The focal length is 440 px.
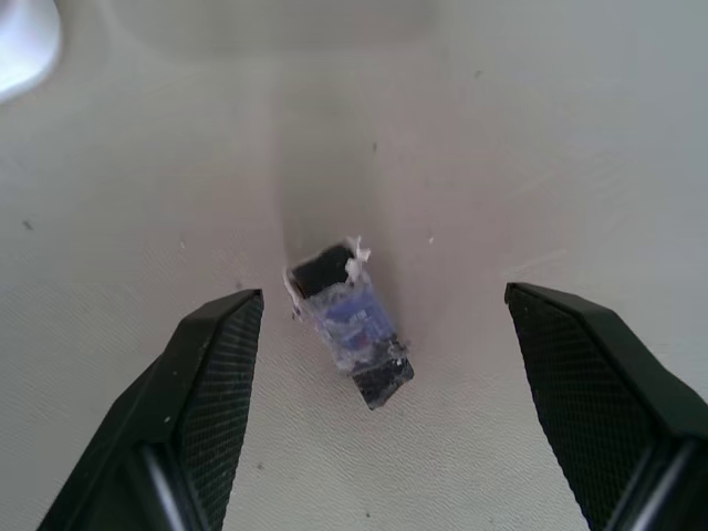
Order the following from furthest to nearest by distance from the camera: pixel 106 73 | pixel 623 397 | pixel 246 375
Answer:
pixel 106 73 > pixel 246 375 > pixel 623 397

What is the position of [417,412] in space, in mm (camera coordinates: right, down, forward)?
(18, 38, 112)

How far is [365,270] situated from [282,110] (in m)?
0.051

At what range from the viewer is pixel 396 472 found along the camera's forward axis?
0.111m

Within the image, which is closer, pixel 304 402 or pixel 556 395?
pixel 556 395

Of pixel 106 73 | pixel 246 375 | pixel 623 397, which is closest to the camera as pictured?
pixel 623 397

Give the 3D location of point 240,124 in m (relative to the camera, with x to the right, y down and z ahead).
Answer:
(-0.030, -0.039, 0.120)

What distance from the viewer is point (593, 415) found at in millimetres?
68

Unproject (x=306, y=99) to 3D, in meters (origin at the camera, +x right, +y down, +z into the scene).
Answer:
(-0.012, -0.047, 0.123)

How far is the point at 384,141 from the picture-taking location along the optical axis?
4.90 inches

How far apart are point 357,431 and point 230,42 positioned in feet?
0.365

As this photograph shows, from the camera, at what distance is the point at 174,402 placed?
6.0 centimetres

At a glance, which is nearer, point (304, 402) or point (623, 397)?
point (623, 397)

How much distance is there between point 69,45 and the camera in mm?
117

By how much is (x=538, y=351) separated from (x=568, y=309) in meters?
0.013

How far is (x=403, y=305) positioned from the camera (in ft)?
0.382

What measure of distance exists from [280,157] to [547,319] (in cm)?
7.9

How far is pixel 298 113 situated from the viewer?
0.122 metres

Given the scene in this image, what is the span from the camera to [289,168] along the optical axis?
12.0 centimetres

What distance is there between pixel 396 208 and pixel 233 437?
7.3cm

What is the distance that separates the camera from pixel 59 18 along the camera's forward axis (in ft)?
0.381

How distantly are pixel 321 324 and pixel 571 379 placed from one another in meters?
0.052

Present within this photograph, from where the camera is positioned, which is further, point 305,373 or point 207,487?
point 305,373
